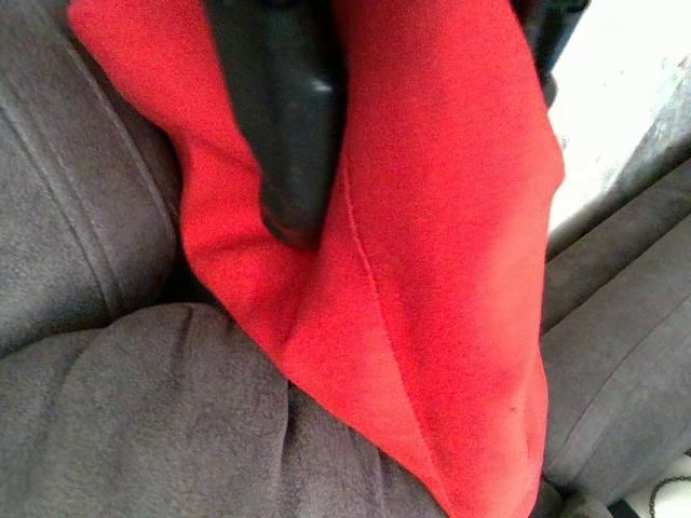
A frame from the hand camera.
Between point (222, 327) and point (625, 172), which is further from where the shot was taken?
point (625, 172)

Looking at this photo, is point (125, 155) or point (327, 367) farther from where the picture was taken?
point (125, 155)

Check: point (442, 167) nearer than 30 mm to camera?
no

